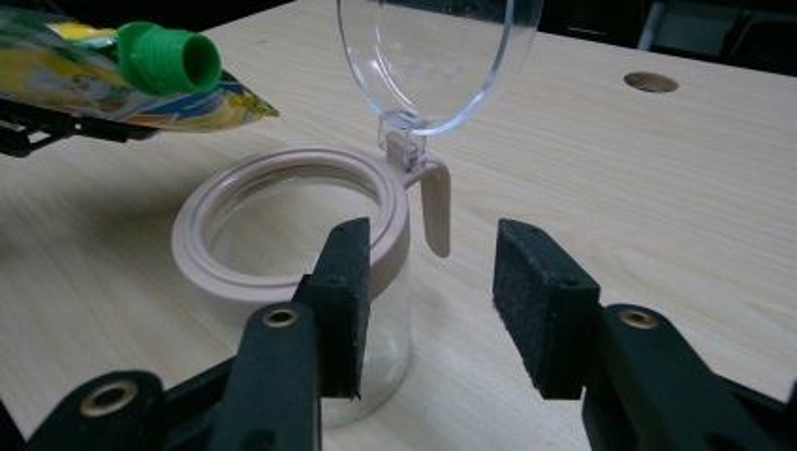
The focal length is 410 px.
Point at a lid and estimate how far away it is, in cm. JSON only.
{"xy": [435, 51], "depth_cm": 14.7}
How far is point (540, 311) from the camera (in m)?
0.078
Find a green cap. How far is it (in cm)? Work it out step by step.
Location: (168, 59)
Opposite edges: (169, 31), (169, 93)
Apparent span = 93 - 31 = 62 px
Physical span ≈ 1.7 cm
Depth = focal length · physical span / apparent span = 410 · 1.7 / 62 = 11.2 cm
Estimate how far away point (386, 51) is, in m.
0.156
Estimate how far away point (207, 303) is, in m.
0.121
